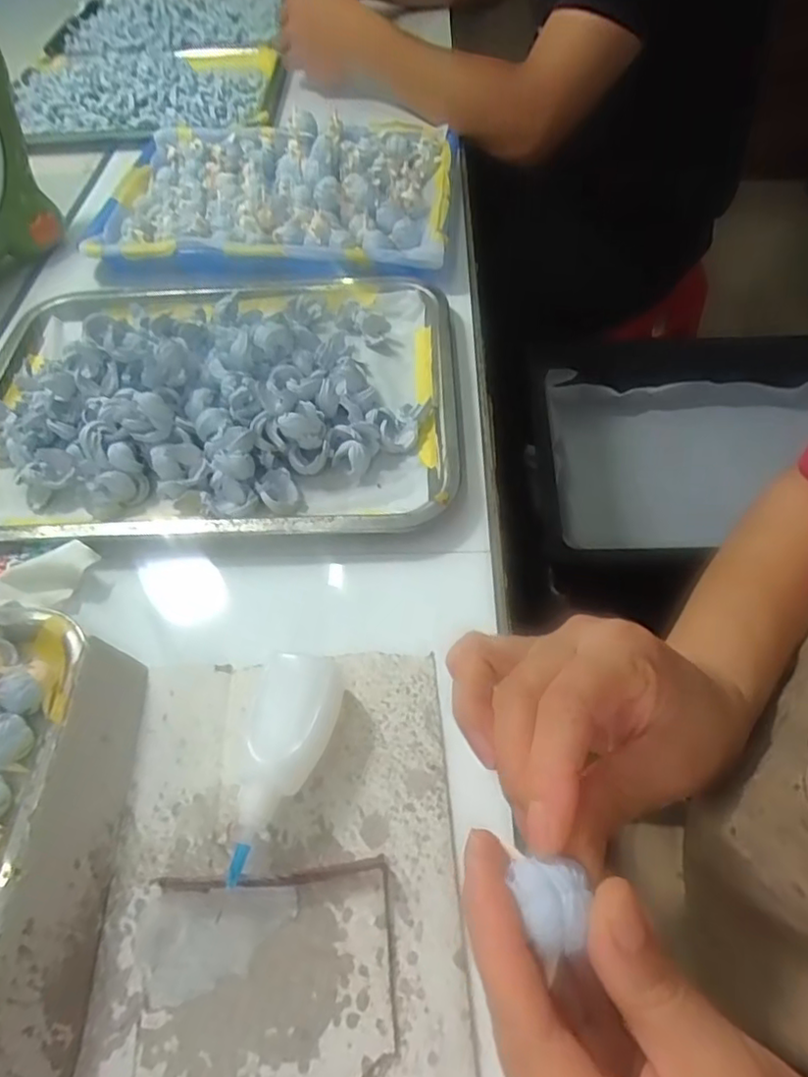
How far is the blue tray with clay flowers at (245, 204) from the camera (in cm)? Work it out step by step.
Edges: (105, 204), (450, 201)
True size ≈ 32.8 cm
Size in pixels = sqrt((450 - 105)^2 + (204 - 201)^2) = 345 px
Focal length ≈ 630 px
Distance from the camera = focal length * true size / size in pixels = 630 * 32.8 / 345 = 59.9 cm
